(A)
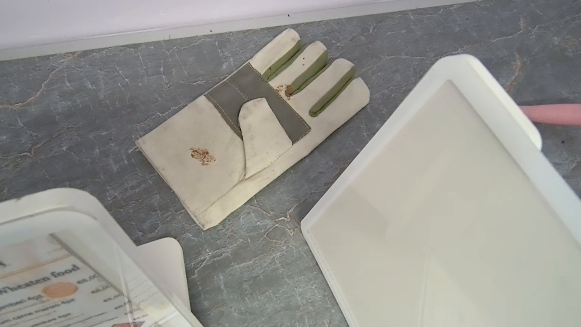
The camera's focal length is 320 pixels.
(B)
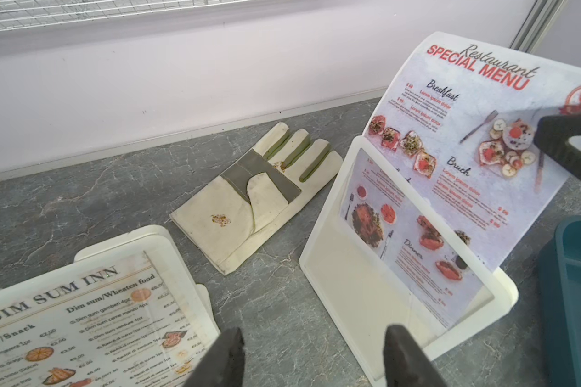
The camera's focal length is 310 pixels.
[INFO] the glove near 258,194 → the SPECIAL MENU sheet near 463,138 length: 33.5 cm
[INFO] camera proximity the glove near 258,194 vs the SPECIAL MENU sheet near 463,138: the SPECIAL MENU sheet
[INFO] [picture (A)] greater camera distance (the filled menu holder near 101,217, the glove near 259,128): the glove
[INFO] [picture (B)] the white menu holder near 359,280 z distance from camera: 31.4 cm
